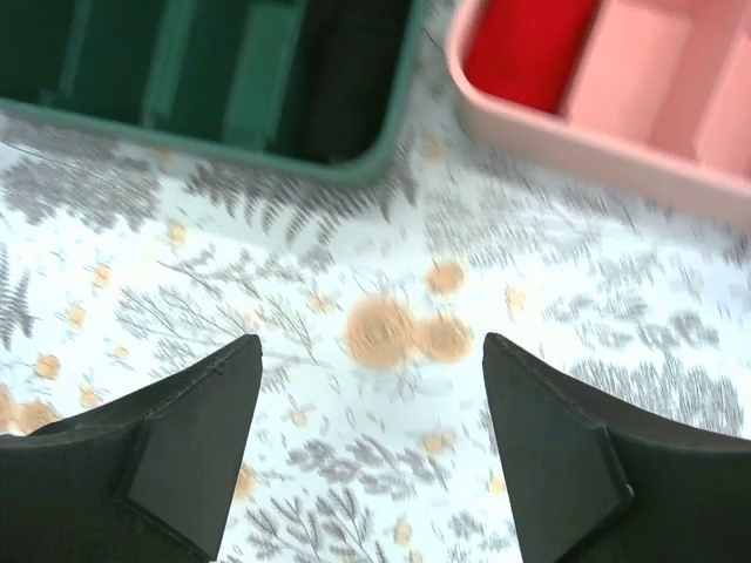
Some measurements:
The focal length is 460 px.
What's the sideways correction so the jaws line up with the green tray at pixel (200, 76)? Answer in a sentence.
It's 0.100 m left.

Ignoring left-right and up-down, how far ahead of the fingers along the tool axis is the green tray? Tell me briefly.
Around 0.178 m to go.

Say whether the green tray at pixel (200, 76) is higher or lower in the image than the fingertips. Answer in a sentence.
In the image, the green tray at pixel (200, 76) appears higher than the fingertips.

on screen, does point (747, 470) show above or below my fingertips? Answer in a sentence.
Point (747, 470) appears below the fingertips in the 2D image.

